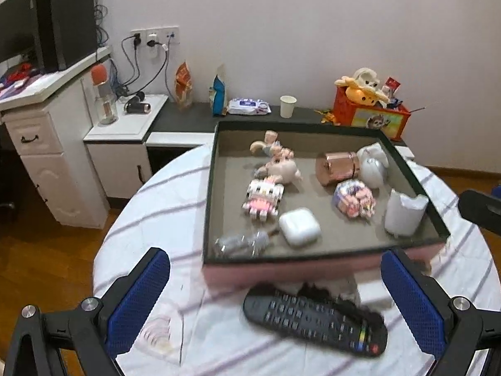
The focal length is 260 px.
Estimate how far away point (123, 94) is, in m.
1.10
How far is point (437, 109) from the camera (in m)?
1.31
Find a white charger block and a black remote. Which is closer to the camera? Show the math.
White charger block: pixel (298, 225), depth ≈ 28.7 cm
Black remote: pixel (294, 315), depth ≈ 21.7 cm
Depths: 21.7 < 28.7
Closer: black remote
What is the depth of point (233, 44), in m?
1.05
